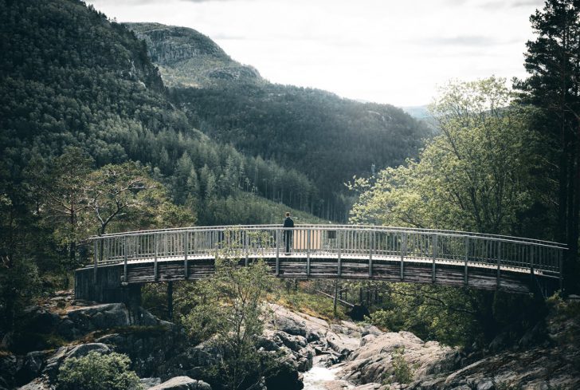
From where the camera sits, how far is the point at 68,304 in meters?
33.5

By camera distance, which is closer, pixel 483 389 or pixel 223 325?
pixel 483 389

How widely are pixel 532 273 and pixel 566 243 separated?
9.25 ft

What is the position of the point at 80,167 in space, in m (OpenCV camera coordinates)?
(-15.39, -1.99, 42.06)

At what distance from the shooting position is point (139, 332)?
110 feet

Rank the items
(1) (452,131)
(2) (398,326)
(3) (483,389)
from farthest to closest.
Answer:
(2) (398,326)
(1) (452,131)
(3) (483,389)

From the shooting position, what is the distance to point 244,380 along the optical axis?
113 feet

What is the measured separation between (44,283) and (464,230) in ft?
85.6

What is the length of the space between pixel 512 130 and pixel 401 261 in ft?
37.3

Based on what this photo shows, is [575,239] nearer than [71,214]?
Yes

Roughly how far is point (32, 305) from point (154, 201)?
46.1 ft

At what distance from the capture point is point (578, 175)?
2895 centimetres

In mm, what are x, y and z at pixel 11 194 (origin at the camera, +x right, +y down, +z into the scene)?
(-17650, -50, 36219)

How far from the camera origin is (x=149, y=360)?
33469mm

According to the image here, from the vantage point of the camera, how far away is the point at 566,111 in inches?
1181

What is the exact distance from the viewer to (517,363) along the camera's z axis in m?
26.7

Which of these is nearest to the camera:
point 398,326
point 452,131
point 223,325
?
point 223,325

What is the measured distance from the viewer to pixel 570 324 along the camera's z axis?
25.9 m

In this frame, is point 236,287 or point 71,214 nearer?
point 236,287

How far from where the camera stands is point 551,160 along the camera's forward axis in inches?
1277

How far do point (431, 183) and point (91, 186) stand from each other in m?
24.0

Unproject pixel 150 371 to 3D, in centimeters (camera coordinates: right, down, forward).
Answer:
(-820, 1032, 3350)

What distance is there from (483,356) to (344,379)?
35.9 feet
